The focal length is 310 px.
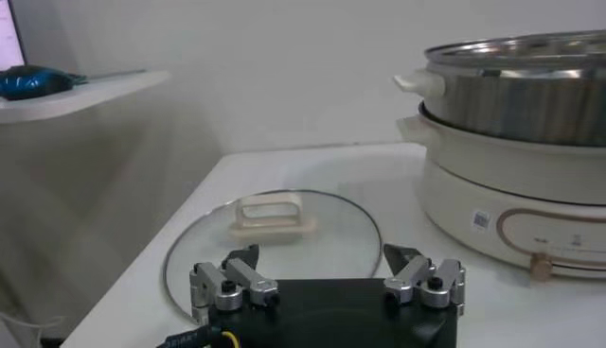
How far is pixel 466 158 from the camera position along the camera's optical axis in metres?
0.33

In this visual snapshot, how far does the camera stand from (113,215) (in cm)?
86.2

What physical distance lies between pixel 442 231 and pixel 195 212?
1.224 feet

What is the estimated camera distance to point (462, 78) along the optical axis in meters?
0.31

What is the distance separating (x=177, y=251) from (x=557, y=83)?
1.430 ft

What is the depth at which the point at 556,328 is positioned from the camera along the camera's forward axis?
267mm

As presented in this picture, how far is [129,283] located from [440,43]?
68.6 centimetres

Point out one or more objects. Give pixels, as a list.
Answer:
- glass lid (276, 221)

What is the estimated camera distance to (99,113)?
745 mm

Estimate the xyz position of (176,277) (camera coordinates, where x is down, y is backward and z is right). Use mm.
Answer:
(114, -360, -147)

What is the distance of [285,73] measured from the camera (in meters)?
0.69

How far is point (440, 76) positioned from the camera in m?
0.33

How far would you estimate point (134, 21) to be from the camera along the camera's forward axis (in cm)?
66.1

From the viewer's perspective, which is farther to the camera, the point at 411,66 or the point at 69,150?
the point at 69,150

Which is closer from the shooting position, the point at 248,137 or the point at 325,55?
the point at 325,55

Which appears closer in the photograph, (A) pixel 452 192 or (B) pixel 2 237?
(A) pixel 452 192

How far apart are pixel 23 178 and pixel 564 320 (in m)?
1.13

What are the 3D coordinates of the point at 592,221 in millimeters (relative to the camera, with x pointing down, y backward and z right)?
(38, -274, 256)
